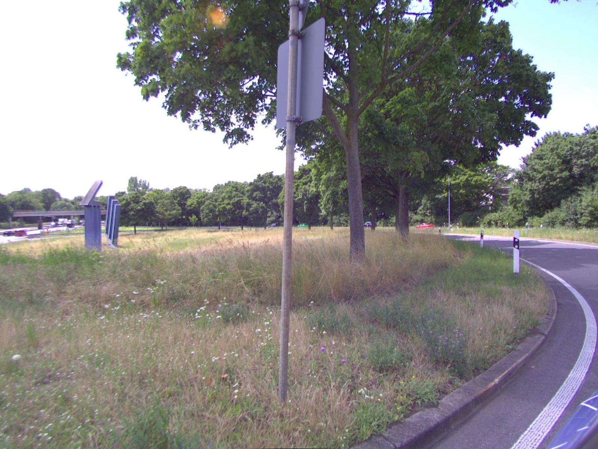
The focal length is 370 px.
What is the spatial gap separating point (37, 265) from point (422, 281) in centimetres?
792

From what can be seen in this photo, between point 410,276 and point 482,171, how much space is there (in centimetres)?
6067

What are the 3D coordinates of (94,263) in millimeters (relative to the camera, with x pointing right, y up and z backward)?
(-4383, -798, -7899)

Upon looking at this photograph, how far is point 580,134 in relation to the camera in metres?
56.9

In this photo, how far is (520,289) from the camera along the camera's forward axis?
7479 mm

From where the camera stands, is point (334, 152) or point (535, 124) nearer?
point (334, 152)

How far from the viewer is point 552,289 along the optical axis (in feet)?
26.6

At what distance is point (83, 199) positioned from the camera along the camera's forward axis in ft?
199

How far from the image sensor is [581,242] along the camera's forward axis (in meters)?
22.6

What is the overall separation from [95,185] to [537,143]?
76.8m

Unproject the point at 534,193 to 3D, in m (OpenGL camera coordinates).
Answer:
(30.94, 3.92, -49.06)

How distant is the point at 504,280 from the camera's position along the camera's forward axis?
8.30 m

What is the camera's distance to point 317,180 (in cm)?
3375

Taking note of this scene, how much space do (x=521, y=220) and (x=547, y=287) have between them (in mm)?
51395

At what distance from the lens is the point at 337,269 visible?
6.41 meters

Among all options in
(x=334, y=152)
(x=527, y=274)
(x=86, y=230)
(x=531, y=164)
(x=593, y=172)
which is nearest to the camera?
(x=527, y=274)

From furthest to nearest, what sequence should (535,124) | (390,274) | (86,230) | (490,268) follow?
(86,230), (535,124), (490,268), (390,274)

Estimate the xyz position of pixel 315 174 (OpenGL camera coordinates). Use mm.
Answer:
(1441, 4297, -32842)

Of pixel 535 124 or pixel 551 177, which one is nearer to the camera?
pixel 535 124

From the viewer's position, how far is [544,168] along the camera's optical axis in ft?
153

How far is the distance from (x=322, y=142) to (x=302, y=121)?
10.8 metres

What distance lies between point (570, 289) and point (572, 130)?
63.7 metres

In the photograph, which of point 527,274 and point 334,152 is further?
point 334,152
